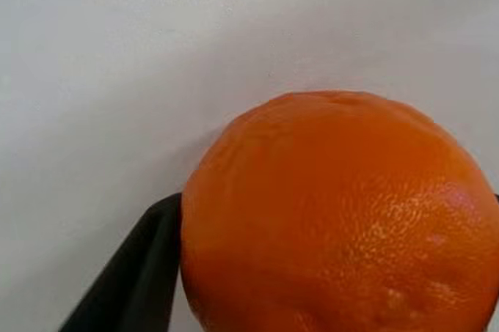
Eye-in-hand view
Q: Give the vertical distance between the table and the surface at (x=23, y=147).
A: 0.0 cm
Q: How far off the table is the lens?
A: 14.5 cm
